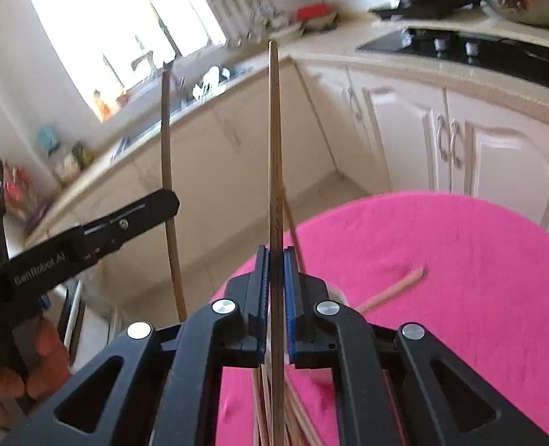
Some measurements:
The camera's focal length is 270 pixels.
Is the leaning chopstick at x=389, y=289 or the cloth at x=452, y=289 the nearer one?
Answer: cloth
what depth is point x=313, y=167 at
Use inches. Just the number.
Answer: 54.9
Where along the depth axis is point x=390, y=318, counting from the camera? Use inches. Just the number.
Answer: 11.1
How far back from the lens is point x=203, y=271? Use inches. Just the number.
Answer: 56.3
